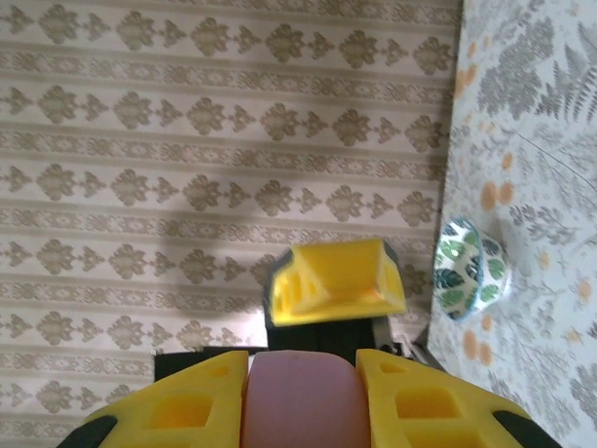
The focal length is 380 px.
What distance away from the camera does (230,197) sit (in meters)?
0.720

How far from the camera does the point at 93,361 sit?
2.443ft

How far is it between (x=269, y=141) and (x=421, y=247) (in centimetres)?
35.4

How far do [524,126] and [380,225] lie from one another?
1.106 ft

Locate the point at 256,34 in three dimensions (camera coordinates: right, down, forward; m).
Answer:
(-0.077, -0.346, 0.691)

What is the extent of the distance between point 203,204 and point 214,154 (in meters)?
0.096

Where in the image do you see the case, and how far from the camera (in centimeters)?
[301, 401], 7.0 centimeters

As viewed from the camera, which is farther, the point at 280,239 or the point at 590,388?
the point at 280,239

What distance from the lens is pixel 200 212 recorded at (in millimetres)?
721

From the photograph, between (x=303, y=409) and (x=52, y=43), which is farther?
(x=52, y=43)

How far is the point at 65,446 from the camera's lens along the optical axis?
5.6 cm

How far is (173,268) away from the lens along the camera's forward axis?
2.395ft

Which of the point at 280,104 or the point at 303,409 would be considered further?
the point at 280,104

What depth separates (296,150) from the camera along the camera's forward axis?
28.09 inches

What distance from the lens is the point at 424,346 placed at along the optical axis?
729 millimetres

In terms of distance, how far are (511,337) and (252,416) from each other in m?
0.444

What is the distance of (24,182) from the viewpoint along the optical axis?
0.708 metres

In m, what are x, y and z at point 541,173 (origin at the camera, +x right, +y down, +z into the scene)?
(0.254, -0.052, 0.392)
